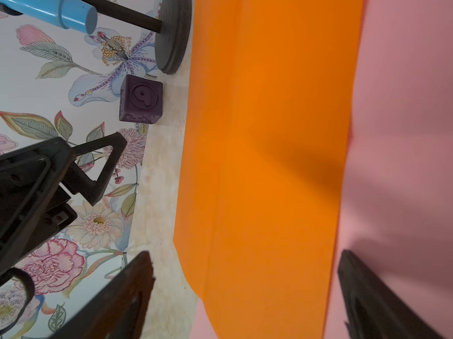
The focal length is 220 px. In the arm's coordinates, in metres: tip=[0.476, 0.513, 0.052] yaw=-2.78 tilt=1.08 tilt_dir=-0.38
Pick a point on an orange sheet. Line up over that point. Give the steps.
Orange sheet: at (280, 2)
Where the gripper would land: (295, 255)
Offset right in the picture ≈ -0.001 m
Offset up in the picture ≈ 0.134 m
Picture right, in the arm's axes = (cos(yaw), sin(yaw)) = (cos(-2.78), sin(-2.78)) = (-0.935, -0.354)
Picture up, in the arm's axes = (-sin(yaw), cos(yaw)) = (0.354, -0.935)
Move = offset right × picture right + offset up × picture up = -0.001 × (-0.935, -0.354) + 0.134 × (0.354, -0.935) = (0.048, -0.125) m
Goal = tip + move = (0.476, 0.513) + (0.048, -0.125) = (0.524, 0.388) m
Distance to move = √(0.048² + (-0.125)²) = 0.134 m
Lined up to begin with (within 0.02 m)? 0.134 ≥ 0.02, so no
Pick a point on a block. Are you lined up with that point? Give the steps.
Block: at (140, 91)
Where the gripper would land: (295, 255)
Offset right in the picture ≈ -0.274 m
Offset up in the picture ≈ 0.161 m
Picture right, in the arm's axes = (cos(yaw), sin(yaw)) = (cos(-2.78), sin(-2.78)) = (-0.935, -0.354)
Picture up, in the arm's axes = (-sin(yaw), cos(yaw)) = (0.354, -0.935)
Move = offset right × picture right + offset up × picture up = -0.274 × (-0.935, -0.354) + 0.161 × (0.354, -0.935) = (0.313, -0.054) m
Goal = tip + move = (0.476, 0.513) + (0.313, -0.054) = (0.789, 0.459) m
Distance to move = √(0.313² + (-0.054)²) = 0.318 m
Lined up (within 0.02 m)? 0.318 ≥ 0.02, so no
